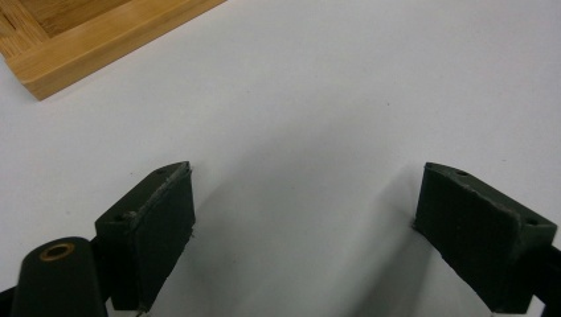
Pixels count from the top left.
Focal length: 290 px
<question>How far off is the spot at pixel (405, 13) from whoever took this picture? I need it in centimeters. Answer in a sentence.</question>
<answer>The camera is separated from the spot at pixel (405, 13) by 15.9 cm.</answer>
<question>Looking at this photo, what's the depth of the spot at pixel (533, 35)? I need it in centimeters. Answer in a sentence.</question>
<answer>From where the picture was taken, the spot at pixel (533, 35) is about 15.1 cm away.</answer>
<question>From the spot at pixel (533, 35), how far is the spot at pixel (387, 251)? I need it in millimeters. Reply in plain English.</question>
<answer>Straight-line distance, the spot at pixel (533, 35) to the spot at pixel (387, 251): 146 mm.</answer>
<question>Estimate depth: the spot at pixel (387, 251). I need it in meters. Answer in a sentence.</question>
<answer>The distance from the camera to the spot at pixel (387, 251) is 0.102 m.</answer>
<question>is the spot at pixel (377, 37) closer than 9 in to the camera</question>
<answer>Yes</answer>
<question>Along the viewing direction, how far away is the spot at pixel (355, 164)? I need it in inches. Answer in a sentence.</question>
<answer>The estimated depth of the spot at pixel (355, 164) from the camera is 4.6 in.</answer>
